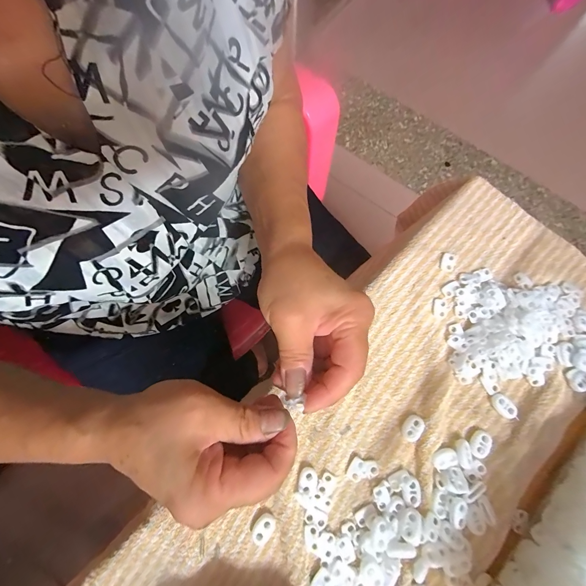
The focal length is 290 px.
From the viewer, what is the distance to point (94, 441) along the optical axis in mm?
156

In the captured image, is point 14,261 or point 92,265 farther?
point 92,265

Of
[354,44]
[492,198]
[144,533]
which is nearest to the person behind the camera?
[144,533]

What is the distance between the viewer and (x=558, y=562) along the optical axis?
20.6 cm

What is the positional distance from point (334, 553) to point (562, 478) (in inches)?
7.76

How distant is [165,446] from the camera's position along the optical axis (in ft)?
0.476

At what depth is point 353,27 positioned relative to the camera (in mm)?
1687

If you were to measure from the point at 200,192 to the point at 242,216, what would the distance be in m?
0.131

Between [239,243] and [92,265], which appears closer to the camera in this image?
[92,265]

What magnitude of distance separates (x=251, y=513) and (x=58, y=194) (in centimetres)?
26.5

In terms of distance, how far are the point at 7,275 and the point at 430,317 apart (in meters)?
0.310

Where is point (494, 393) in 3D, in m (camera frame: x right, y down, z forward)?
(0.183, 0.091, 0.265)

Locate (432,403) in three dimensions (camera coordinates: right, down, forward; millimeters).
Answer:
(123, 98, 258)

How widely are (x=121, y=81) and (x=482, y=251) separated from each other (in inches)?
12.77

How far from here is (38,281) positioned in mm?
163

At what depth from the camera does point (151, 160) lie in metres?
0.166

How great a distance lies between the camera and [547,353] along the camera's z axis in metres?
0.273

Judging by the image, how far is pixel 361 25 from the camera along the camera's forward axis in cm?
167.4

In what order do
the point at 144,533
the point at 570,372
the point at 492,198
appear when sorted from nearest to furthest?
the point at 144,533 < the point at 570,372 < the point at 492,198

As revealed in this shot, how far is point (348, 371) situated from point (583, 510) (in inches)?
8.31

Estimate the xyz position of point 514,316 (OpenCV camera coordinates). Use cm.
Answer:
(20.2, 2.2, 26.6)

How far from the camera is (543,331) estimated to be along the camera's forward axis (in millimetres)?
272

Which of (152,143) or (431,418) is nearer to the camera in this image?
(152,143)
